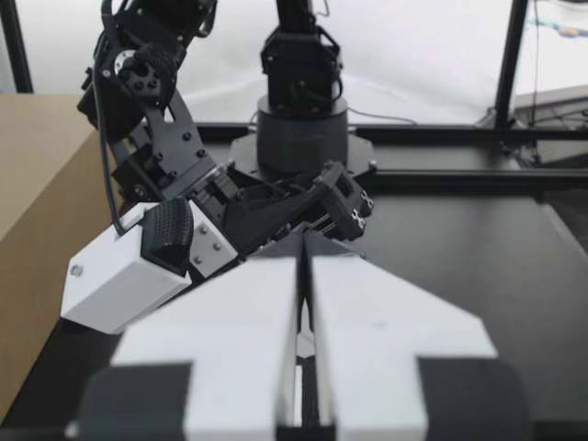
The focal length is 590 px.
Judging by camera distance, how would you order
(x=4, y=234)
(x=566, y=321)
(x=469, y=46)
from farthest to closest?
(x=469, y=46) > (x=566, y=321) > (x=4, y=234)

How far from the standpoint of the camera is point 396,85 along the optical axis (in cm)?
101.6

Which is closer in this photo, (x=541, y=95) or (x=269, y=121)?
(x=269, y=121)

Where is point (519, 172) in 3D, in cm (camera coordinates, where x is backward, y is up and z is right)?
(-77.5, 6.0, 27.4)

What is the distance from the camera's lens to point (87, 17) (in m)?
0.883

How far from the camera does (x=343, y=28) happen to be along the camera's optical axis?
0.993m

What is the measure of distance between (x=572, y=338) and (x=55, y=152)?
0.512 meters

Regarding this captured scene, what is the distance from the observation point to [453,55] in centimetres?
95.2

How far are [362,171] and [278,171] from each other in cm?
10.8

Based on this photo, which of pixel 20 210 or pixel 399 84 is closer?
pixel 20 210

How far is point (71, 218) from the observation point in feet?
1.844

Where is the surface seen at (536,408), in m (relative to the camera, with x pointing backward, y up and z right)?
(-0.455, -0.149, 0.174)

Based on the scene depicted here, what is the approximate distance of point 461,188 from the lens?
0.764 meters

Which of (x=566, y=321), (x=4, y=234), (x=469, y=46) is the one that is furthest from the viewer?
(x=469, y=46)

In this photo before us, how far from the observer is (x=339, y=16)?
0.983 metres

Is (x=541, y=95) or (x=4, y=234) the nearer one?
(x=4, y=234)

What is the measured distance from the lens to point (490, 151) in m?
0.865

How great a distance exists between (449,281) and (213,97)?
0.624 m

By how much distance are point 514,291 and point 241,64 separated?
677 mm

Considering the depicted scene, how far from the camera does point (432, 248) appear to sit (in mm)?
645

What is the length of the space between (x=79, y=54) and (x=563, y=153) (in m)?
0.764

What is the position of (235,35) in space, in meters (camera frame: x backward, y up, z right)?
(-1.027, 0.320, -0.134)

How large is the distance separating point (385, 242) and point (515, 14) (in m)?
0.413
